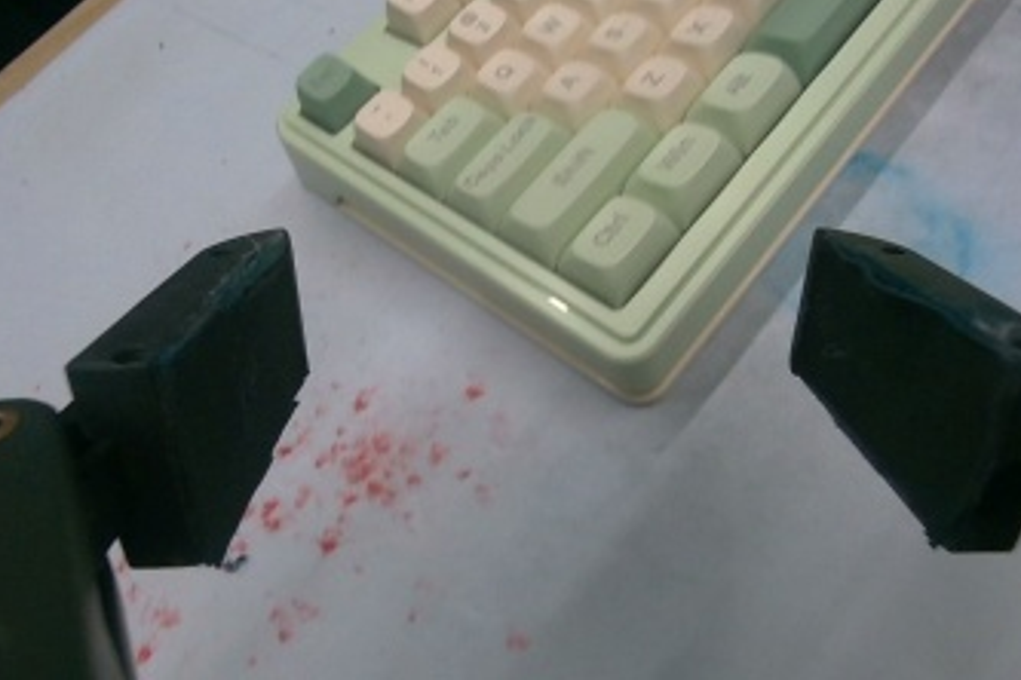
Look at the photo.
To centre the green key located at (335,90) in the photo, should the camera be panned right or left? left
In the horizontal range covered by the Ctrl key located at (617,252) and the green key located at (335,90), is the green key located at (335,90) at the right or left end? left
